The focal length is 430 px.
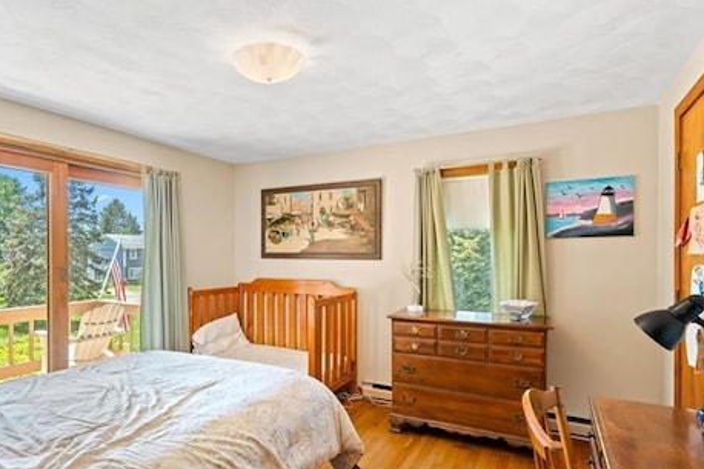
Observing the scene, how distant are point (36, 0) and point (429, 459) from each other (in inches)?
125

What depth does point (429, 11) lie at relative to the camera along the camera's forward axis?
6.13 feet

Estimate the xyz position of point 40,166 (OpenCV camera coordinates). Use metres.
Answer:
(-2.19, -0.47, 2.84)

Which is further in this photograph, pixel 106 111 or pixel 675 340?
pixel 106 111

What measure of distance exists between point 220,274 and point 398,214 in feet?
6.39

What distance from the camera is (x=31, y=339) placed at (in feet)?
9.05

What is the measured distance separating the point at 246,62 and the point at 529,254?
2.40 meters

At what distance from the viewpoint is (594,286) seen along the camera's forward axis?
3.23 meters

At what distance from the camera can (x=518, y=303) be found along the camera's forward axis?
3119 millimetres

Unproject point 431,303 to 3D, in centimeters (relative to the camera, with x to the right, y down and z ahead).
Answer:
(65, 59, 365)

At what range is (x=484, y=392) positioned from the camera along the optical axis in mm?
2970

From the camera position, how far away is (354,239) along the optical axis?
13.3 ft

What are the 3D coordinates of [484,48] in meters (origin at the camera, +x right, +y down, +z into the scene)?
(0.63, -0.89, 2.22)

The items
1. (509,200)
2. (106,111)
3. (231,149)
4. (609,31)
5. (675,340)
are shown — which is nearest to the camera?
(675,340)

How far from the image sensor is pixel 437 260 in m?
3.65

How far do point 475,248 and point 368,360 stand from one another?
4.62ft

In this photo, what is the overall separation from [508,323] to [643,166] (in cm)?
142

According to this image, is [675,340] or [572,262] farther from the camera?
[572,262]

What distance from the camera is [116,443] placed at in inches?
55.9

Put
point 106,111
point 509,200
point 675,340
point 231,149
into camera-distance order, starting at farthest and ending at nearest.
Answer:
point 231,149 → point 509,200 → point 106,111 → point 675,340

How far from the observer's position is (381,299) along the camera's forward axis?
3935 mm

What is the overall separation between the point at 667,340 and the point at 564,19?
1.38 m
